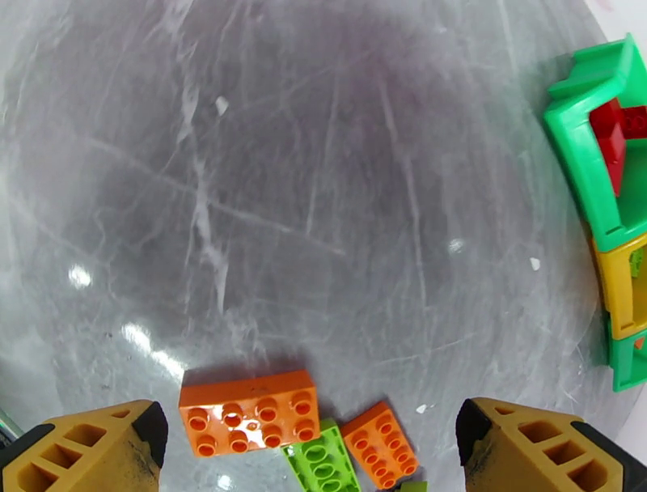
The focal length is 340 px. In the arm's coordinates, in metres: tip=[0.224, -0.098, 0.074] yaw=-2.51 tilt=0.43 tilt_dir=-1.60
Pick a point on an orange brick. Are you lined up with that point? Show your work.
Orange brick: at (247, 411)
Where the gripper would land: (277, 339)
Offset right in the image ~ -0.019 m
Offset up in the image ~ -0.027 m
Image right, in the arm's axes = (cos(yaw), sin(yaw)) = (cos(-2.51), sin(-2.51)) = (-0.807, -0.590)
Image up, in the arm's axes = (-sin(yaw), cos(yaw)) = (0.590, -0.807)
Move = offset right * image right + offset up * image up = -0.019 * (-0.807, -0.590) + (-0.027) * (0.590, -0.807) = (-0.001, 0.033) m
New position = tip + move = (0.224, -0.098) + (-0.001, 0.033) = (0.223, -0.065) m
Length of the move = sqrt((-0.001)**2 + 0.033**2) = 0.033 m
Lined up (within 0.02 m)? 0.033 >= 0.02, so no
